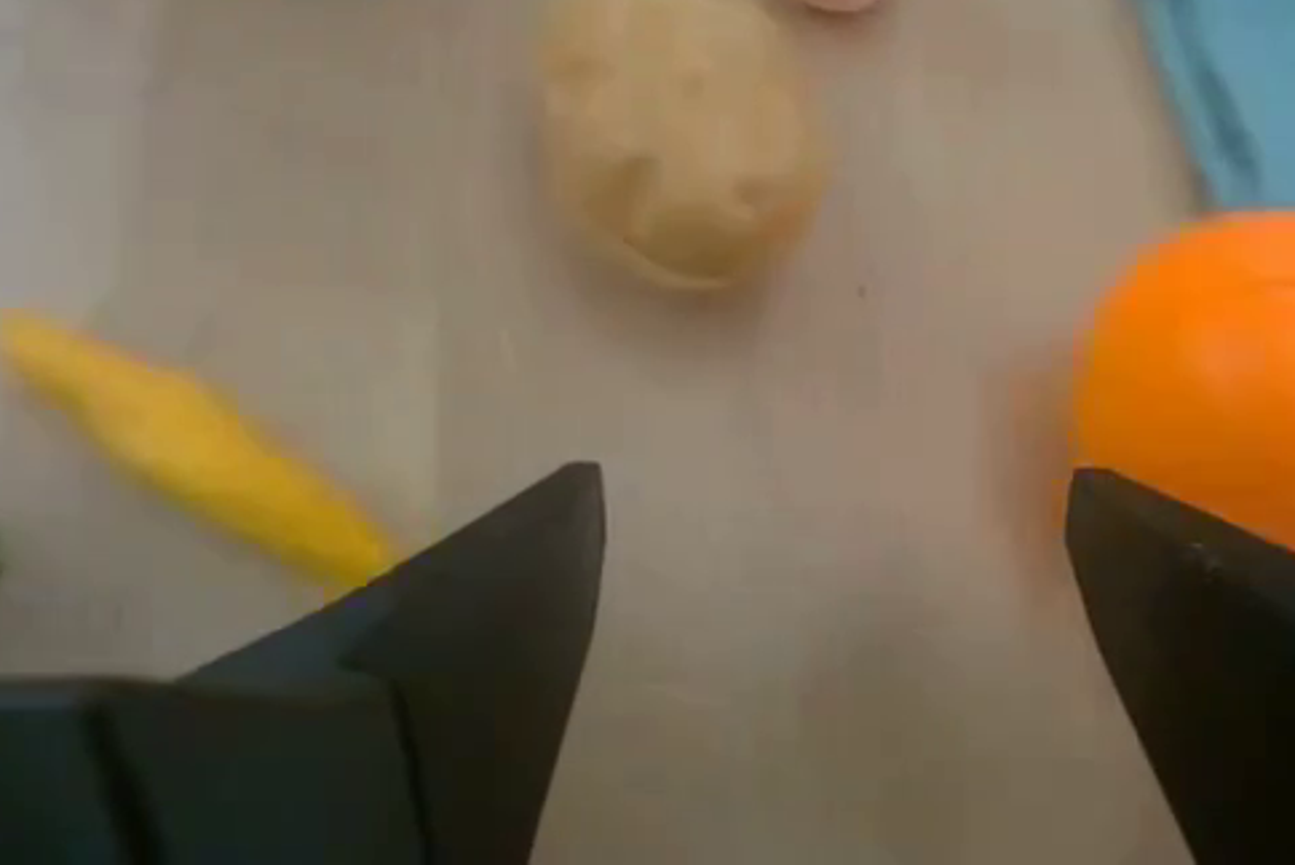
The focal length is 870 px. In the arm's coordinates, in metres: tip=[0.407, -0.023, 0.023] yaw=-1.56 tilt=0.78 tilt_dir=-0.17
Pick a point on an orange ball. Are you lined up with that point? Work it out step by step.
Orange ball: pixel (1272, 397)
Where the gripper would land, going straight down: (777, 573)
Offset right in the picture ≈ 0.056 m
Offset up in the picture ≈ 0.016 m
Picture right, in the arm's axes = (cos(yaw), sin(yaw)) = (cos(-1.56), sin(-1.56)) = (0.011, -1.000)
Picture up, in the arm's axes = (-sin(yaw), cos(yaw)) = (1.000, 0.011)
Move = offset right × picture right + offset up × picture up = 0.056 × (0.011, -1.000) + 0.016 × (1.000, 0.011) = (0.017, -0.056) m
Target = tip + move = (0.407, -0.023) + (0.017, -0.056) = (0.424, -0.079) m
Distance to move = √(0.017² + (-0.056)²) = 0.059 m
Lined up (within 0.02 m)? 0.059 ≥ 0.02, so no
